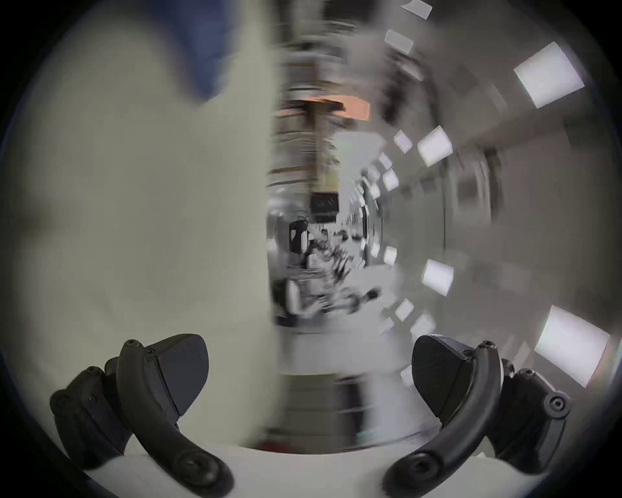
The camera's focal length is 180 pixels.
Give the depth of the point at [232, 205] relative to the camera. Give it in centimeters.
60.5 centimeters
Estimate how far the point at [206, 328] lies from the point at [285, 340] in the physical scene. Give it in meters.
2.780 meters
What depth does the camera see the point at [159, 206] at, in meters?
0.279 meters
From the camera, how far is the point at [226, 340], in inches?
19.9 inches
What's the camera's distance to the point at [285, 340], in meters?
2.855 meters
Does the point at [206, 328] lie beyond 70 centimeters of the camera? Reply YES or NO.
NO
